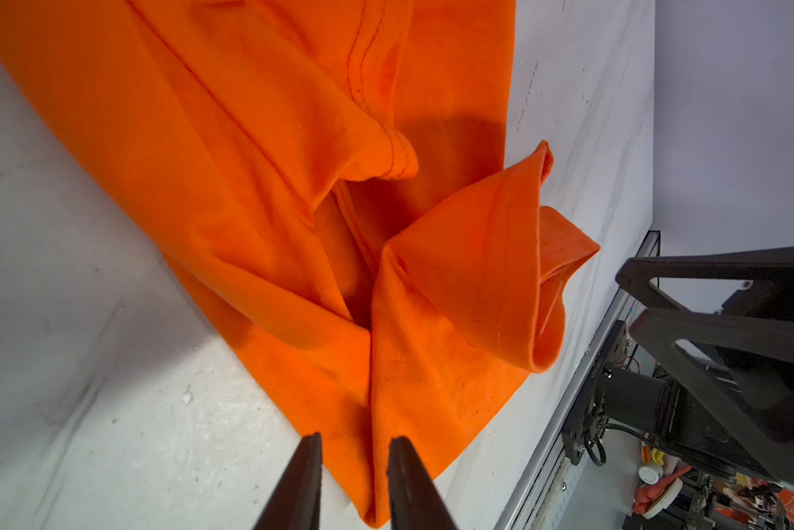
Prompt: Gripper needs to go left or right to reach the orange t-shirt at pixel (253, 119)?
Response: left

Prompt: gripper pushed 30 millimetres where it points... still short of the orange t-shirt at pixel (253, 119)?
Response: Yes

